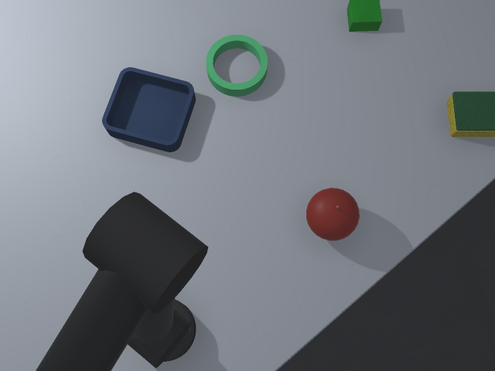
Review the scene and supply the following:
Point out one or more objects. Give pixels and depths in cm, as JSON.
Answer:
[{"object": "tray", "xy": [149, 109], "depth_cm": 86.8}]

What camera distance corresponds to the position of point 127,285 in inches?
15.80

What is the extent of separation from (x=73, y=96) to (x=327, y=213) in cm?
44.7

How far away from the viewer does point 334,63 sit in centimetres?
89.4

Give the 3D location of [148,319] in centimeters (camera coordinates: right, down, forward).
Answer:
(-9.3, 12.7, 51.9)

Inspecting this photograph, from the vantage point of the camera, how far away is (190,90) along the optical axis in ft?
2.78

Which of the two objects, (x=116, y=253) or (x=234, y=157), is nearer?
(x=116, y=253)

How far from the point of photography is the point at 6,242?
0.81 m

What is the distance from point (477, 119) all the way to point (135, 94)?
53.1 centimetres

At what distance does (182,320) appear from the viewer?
0.65 meters

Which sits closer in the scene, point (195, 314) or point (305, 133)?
point (195, 314)

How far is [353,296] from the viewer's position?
0.79 m

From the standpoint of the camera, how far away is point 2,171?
0.84 meters

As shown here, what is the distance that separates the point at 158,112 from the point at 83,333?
517 mm

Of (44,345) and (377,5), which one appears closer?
(44,345)

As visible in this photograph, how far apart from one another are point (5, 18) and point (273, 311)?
25.67 inches

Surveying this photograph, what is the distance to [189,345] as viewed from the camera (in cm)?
74.0

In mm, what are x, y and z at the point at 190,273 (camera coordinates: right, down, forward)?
(-45, 70, 435)
